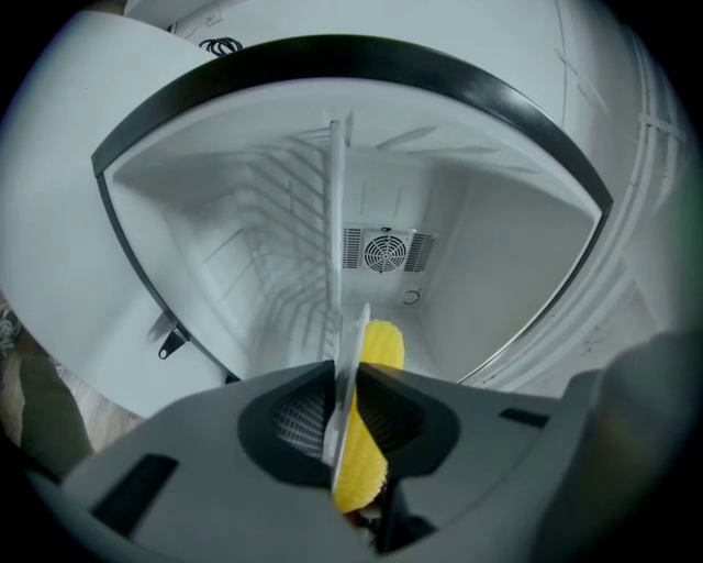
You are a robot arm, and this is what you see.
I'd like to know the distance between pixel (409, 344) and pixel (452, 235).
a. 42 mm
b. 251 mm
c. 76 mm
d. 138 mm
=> b.
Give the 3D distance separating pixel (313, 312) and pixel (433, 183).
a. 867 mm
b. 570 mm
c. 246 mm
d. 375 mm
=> d.
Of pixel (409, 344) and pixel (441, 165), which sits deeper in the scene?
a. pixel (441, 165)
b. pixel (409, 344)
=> b.
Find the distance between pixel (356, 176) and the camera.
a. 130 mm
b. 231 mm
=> b.
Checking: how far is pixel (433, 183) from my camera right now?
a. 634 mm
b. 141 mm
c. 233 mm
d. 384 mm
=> c.
